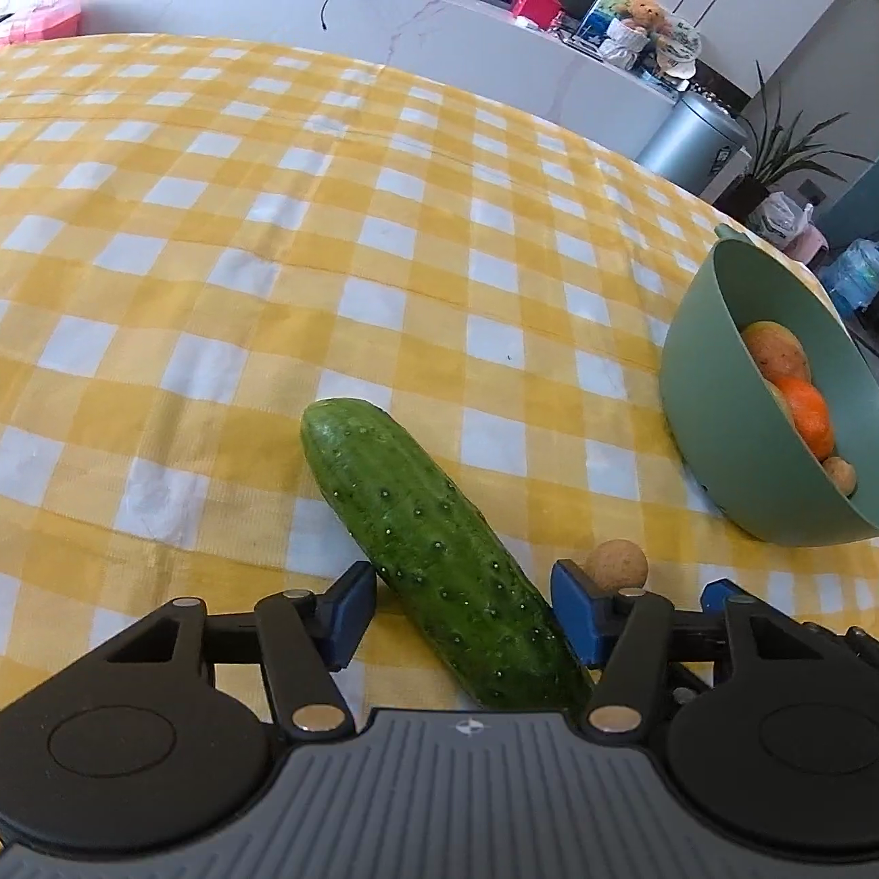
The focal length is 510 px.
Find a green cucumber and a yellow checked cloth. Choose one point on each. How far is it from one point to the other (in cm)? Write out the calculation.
Green cucumber: pixel (426, 541), depth ≈ 14.2 cm
Yellow checked cloth: pixel (179, 242), depth ≈ 19.7 cm
Difference in the image plane ≈ 17.7 cm
Depth difference = 19.7 - 14.2 = 5.5 cm
Straight-line distance = √(difference in the image plane² + depth difference²) = √(17.7² + 5.5²) = 18.5 cm
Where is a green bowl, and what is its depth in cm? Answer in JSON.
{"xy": [738, 443], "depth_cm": 20.3}
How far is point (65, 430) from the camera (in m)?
0.14
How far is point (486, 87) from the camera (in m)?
1.29
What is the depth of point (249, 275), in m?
0.20
